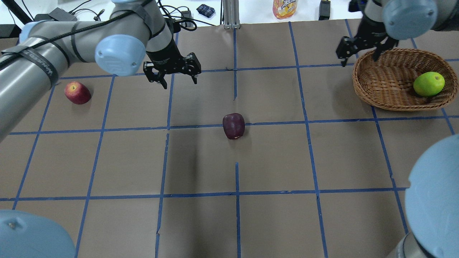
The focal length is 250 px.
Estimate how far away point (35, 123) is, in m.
0.940
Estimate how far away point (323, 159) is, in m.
0.817
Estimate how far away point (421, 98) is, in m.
0.871
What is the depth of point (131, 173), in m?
0.831
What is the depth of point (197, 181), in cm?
80.7
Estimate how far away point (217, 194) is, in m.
0.786
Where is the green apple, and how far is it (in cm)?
(434, 81), 82.0 cm
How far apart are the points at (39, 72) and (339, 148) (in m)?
0.806
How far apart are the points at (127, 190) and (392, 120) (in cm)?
91.8
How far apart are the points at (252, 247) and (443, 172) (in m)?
0.583
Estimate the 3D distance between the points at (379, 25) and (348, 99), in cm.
34.4
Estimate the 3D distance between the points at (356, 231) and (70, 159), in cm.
94.9
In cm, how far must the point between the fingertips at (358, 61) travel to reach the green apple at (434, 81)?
29.8
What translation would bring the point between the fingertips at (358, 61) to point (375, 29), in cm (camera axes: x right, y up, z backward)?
-3.5, 3.6, 14.8
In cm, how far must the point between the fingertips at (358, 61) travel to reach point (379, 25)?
16.1
